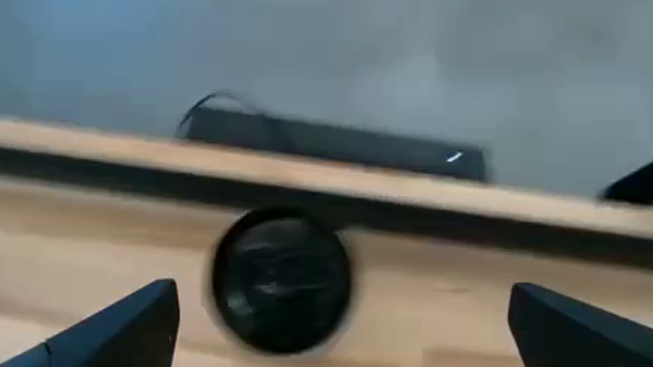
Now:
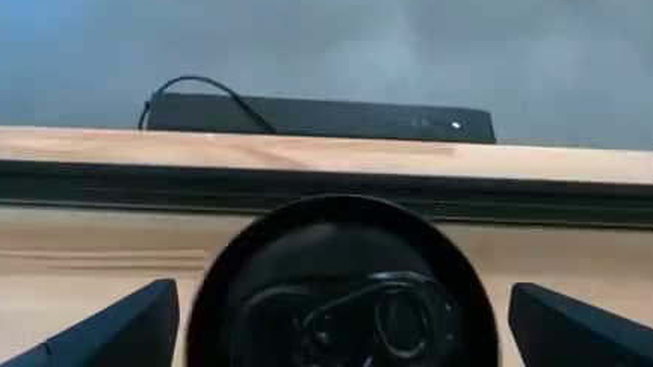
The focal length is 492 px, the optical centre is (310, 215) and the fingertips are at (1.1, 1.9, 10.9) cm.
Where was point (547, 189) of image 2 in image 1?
[500, 221]
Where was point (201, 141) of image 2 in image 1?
[229, 156]
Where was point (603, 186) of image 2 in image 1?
[548, 223]
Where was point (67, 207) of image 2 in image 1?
[127, 195]
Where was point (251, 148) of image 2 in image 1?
[269, 166]
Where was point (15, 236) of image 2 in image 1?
[89, 212]
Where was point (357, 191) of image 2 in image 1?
[355, 206]
